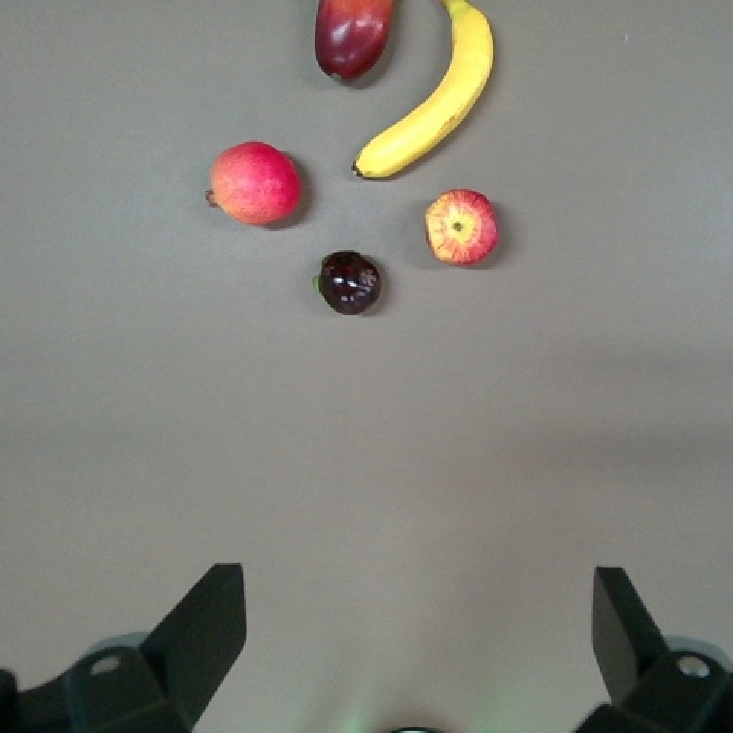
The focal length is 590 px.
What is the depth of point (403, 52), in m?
0.568
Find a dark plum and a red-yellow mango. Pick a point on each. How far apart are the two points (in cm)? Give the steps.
Dark plum: pixel (350, 283), depth: about 55.6 cm
Red-yellow mango: pixel (351, 31), depth: about 51.9 cm
Offset in the image plane: about 21.8 cm
Depth offset = 55.6 - 51.9 = 3.7 cm
Distance = sqrt(offset in the image plane^2 + depth offset^2) = sqrt(21.8^2 + 3.7^2) = 22.1 cm
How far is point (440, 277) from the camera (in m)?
0.603
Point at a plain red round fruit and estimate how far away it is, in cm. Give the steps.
Pixel: (255, 182)
Opposite edges: (238, 220), (274, 147)
Span in the image = sqrt((274 - 238)^2 + (220 - 147)^2) = 81 px
Physical span: about 7.4 cm
Distance from the camera = focal length * physical span / span in the image = 590 * 7.4 / 81 = 53.9 cm
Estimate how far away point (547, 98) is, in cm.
57.0
